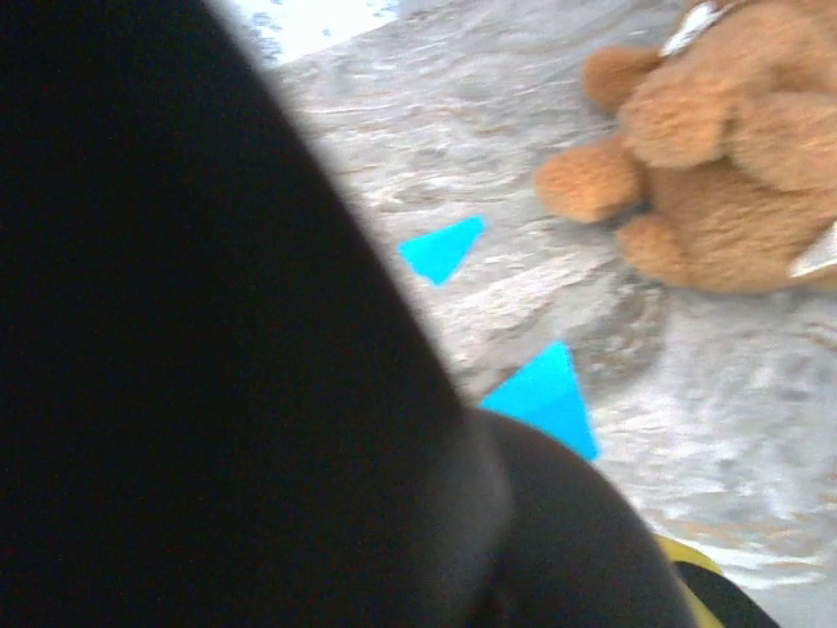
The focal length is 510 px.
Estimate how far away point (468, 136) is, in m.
0.42
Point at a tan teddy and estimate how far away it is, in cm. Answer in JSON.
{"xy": [725, 140], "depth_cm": 24.0}
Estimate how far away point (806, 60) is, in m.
0.26
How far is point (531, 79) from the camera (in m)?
0.43
